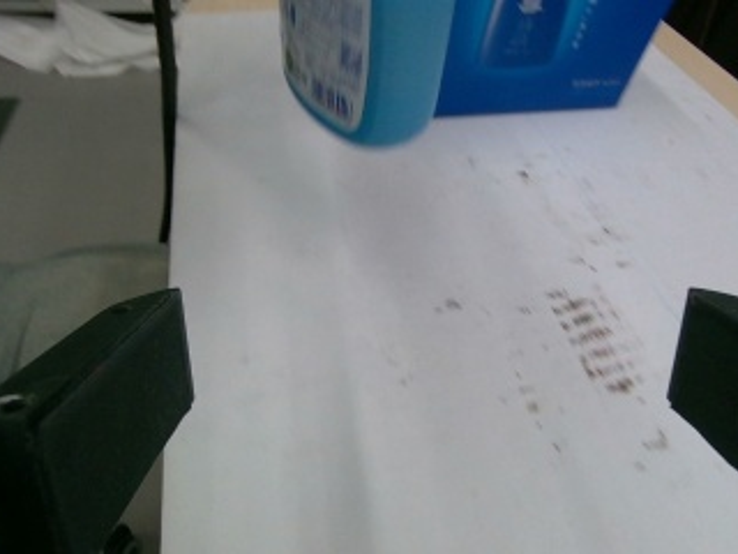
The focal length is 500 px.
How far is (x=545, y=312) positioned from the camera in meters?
0.299

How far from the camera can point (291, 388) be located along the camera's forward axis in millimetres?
259

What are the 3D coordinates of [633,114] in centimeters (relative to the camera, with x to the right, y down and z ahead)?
(24.2, -14.9, 44.9)

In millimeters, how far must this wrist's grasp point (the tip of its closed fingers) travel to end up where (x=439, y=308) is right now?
187

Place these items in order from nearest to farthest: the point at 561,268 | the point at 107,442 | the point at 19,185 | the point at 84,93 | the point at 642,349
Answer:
the point at 107,442 → the point at 642,349 → the point at 561,268 → the point at 19,185 → the point at 84,93

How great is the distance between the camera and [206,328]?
0.914ft

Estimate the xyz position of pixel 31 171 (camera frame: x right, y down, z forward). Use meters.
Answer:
(-0.870, -0.271, 1.312)

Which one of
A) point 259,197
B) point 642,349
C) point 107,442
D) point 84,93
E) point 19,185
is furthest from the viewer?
point 84,93

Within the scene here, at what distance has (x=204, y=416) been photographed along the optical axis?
0.810 ft

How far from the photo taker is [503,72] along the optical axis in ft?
1.313

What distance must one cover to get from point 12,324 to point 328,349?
256 mm

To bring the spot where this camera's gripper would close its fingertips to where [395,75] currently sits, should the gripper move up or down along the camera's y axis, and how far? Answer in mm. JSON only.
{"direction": "up", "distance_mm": 81}

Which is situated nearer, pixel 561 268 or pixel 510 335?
pixel 510 335

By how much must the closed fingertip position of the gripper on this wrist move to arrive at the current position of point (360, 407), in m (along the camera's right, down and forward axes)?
(-0.016, 0.060, 0.143)

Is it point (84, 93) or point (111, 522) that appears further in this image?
point (84, 93)

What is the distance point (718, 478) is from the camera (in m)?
0.240

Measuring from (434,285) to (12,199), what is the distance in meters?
1.323

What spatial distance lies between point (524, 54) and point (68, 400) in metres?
0.414

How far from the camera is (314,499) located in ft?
0.740

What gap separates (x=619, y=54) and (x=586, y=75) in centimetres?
2.9

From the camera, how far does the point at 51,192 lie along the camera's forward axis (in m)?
1.269

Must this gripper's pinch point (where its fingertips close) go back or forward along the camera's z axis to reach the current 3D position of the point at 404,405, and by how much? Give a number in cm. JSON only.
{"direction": "forward", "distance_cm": 14.4}

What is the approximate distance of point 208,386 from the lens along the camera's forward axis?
0.257m

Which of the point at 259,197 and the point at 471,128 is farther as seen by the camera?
the point at 471,128

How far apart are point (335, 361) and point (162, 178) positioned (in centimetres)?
121.5

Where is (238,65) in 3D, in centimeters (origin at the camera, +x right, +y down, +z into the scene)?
(-11.7, -19.1, 45.5)
